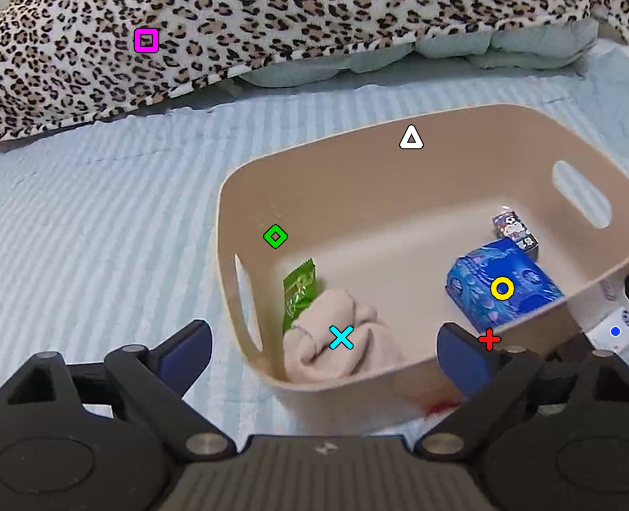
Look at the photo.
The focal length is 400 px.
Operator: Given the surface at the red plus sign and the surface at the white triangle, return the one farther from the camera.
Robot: The surface at the white triangle
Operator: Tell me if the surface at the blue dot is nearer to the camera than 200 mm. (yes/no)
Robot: No
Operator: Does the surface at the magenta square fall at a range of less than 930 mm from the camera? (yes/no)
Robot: Yes
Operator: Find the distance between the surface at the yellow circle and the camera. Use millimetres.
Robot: About 283 mm
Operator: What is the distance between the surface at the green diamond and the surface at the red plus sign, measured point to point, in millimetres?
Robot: About 220 mm
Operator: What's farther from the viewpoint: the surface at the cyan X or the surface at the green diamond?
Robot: The surface at the green diamond
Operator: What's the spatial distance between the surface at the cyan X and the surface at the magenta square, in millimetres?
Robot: About 534 mm
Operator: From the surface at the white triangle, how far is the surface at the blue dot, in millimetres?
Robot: About 241 mm
